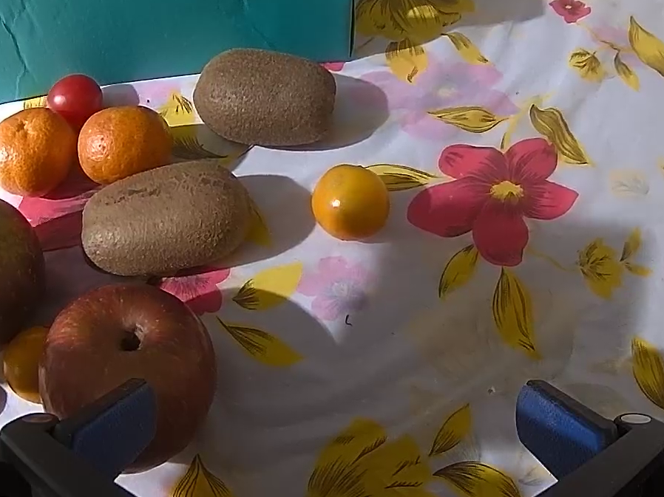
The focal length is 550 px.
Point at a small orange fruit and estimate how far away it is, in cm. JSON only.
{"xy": [350, 201], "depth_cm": 22.2}
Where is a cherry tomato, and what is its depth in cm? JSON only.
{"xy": [74, 95], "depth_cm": 25.0}
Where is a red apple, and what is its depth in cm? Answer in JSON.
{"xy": [126, 354], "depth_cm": 17.0}
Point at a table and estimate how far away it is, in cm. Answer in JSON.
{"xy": [622, 123], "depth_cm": 27.3}
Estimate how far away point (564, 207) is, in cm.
24.9
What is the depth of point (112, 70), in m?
0.268
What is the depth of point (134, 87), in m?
0.277
